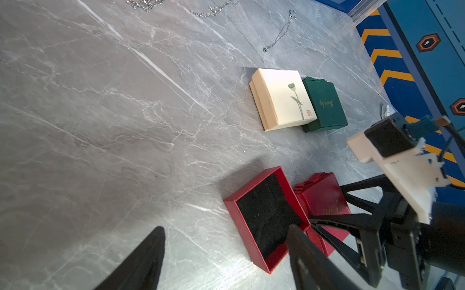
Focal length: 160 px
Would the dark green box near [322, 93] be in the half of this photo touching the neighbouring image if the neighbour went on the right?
Yes

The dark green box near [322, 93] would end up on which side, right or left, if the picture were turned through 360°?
Right

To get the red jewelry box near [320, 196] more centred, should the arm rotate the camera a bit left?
No

